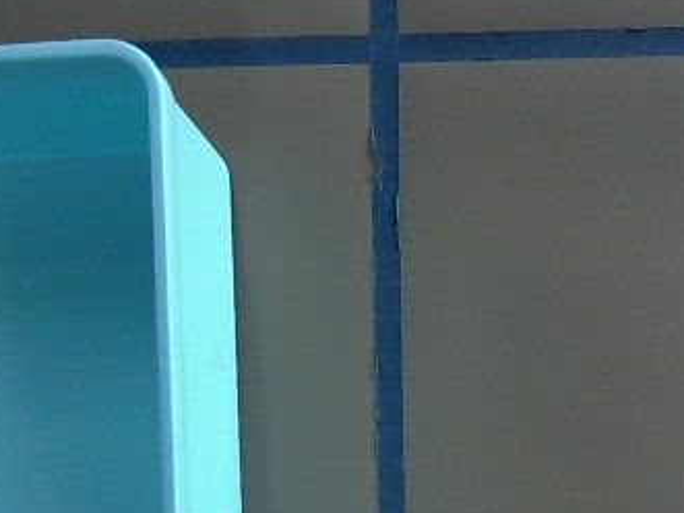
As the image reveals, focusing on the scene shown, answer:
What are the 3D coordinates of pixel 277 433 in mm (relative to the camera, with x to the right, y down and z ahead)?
(-23, 64, 347)

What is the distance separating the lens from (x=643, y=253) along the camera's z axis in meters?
0.33

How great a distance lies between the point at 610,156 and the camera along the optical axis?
33.7 centimetres

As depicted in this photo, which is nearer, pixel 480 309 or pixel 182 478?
pixel 182 478

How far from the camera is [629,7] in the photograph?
33.9cm

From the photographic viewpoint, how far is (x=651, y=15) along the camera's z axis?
338 mm

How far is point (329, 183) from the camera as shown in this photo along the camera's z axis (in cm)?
35.0

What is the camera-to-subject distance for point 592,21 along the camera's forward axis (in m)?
0.34

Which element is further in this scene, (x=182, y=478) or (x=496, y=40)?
(x=496, y=40)

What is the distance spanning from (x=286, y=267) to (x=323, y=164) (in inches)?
1.56

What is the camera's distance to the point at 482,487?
0.34m

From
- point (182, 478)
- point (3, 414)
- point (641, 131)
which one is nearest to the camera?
point (182, 478)

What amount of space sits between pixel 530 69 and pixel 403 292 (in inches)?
3.61

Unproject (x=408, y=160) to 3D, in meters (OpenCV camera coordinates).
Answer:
(0.024, -0.034, 0.347)

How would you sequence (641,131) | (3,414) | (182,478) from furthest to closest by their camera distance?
(3,414) > (641,131) > (182,478)

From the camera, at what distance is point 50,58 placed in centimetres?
25.3

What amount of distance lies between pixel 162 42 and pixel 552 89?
0.14m

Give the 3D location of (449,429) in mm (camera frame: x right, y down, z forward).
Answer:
(38, 62, 339)

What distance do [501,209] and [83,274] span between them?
15.2cm

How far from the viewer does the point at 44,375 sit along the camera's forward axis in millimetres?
357

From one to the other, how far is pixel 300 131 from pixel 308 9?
0.143ft

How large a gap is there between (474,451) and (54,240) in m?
0.17

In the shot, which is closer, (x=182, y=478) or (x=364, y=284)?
(x=182, y=478)
